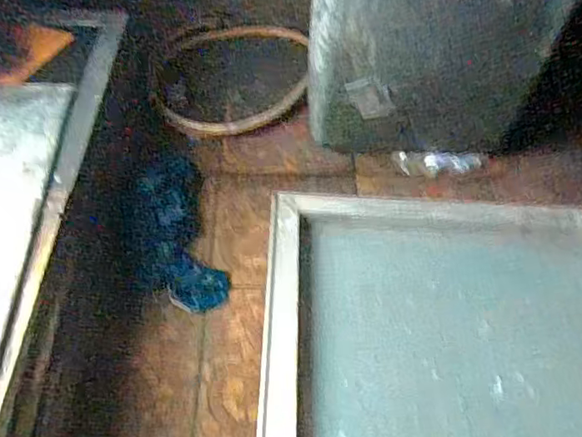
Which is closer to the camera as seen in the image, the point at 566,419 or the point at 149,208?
the point at 566,419

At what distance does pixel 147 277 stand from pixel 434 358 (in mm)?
343

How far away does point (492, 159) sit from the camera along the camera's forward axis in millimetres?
845

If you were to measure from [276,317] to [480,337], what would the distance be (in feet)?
0.771

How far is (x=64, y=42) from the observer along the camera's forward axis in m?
0.786

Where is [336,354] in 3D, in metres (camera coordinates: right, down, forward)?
(0.049, 0.145, 0.593)

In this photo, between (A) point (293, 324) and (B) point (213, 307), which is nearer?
(A) point (293, 324)

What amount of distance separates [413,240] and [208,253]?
271 mm

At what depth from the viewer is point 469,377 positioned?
591 millimetres

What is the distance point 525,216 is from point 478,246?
8.9cm

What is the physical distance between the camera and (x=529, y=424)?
550mm

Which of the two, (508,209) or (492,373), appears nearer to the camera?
(492,373)

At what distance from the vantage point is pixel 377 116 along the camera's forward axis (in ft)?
2.555

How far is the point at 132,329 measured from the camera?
61.8cm

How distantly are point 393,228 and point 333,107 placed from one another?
0.615 feet

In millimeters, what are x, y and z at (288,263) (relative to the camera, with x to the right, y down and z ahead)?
(-2, 53, 665)

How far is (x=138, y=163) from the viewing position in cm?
79.1

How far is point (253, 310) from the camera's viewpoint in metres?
0.666

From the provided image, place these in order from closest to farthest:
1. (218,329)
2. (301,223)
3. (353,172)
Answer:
(218,329) < (301,223) < (353,172)

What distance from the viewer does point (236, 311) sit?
663 mm

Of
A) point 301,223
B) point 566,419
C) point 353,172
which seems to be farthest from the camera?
point 353,172

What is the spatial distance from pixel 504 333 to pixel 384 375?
160 mm

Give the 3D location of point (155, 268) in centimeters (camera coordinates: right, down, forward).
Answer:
(-16.5, 6.1, 67.4)
